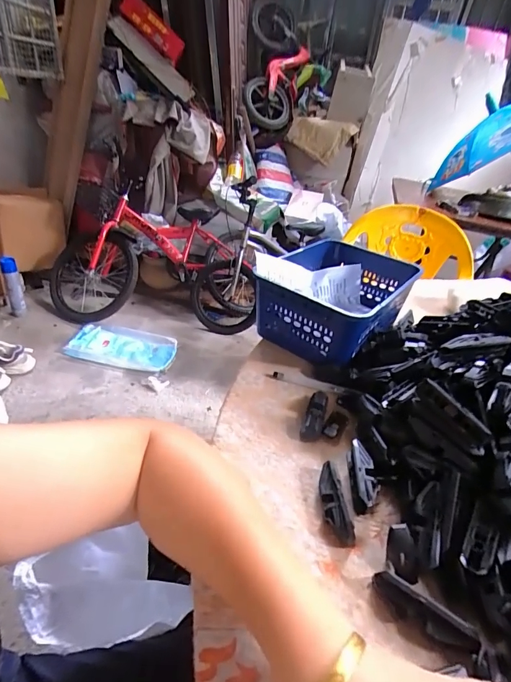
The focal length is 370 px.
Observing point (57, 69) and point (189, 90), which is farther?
point (189, 90)

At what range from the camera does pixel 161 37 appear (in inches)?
50.43

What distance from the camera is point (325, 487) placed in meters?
0.335

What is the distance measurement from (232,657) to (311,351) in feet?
1.101

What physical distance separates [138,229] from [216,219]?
43.3 cm

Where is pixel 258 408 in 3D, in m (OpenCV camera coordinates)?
(0.004, 0.077, 0.429)

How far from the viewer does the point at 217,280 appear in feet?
6.645

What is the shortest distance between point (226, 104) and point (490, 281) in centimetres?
135.5

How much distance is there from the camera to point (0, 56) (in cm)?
119.4

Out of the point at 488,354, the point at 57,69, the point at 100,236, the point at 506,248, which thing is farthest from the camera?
the point at 506,248

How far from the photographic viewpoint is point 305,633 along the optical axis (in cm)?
19.8

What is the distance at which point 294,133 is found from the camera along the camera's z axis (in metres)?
2.405

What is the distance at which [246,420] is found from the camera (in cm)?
41.1

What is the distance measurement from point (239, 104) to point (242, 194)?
15.46 inches

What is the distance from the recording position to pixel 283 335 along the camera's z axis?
1.743 feet

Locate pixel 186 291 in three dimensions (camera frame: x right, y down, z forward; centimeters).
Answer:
(-36.8, -26.4, 201.1)

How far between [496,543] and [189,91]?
70.50 inches

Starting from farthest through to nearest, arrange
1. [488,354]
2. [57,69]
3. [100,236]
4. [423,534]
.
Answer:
[100,236] → [57,69] → [488,354] → [423,534]

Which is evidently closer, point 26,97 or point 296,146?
point 26,97

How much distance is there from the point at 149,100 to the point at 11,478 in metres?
1.753

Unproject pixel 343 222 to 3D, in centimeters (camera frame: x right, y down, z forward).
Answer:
(64.2, -85.9, 272.4)

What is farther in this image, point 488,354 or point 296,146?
point 296,146

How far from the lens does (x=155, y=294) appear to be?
211.1cm
